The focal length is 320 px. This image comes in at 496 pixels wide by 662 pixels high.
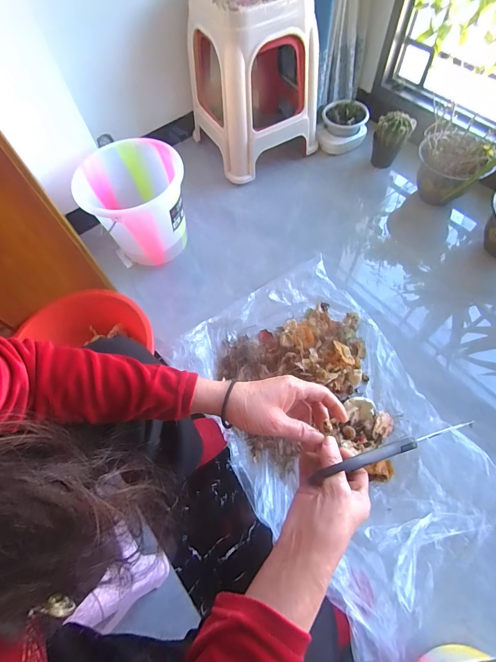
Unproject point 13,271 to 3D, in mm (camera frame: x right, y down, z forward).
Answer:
(-535, -135, 737)

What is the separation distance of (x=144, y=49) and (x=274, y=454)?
1314 millimetres

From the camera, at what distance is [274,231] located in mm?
1139

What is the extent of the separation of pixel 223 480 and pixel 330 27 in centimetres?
149.6

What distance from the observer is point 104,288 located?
2.871 ft

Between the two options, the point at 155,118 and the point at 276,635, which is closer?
the point at 276,635

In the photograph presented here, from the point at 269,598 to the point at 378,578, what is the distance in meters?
0.49

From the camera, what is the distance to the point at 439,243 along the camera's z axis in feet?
4.38

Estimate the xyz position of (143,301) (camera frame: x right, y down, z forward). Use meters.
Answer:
(-0.330, -0.092, 1.020)

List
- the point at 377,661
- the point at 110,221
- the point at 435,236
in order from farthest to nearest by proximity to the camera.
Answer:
the point at 435,236
the point at 110,221
the point at 377,661

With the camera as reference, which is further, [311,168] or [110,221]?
[311,168]

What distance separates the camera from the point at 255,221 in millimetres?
1163

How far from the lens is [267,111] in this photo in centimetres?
139.5

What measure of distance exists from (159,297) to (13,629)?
874 millimetres

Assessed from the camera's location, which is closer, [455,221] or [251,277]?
[251,277]

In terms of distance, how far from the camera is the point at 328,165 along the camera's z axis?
4.252ft

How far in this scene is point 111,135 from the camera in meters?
1.17

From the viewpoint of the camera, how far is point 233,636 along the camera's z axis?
0.860ft

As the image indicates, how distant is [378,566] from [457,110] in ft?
4.28

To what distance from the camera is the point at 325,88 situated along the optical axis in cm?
121.8

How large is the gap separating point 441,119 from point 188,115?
916mm

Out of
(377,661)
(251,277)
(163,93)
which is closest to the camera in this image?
(377,661)

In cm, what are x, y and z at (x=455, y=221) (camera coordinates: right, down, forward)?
(78.3, -41.3, 121.7)
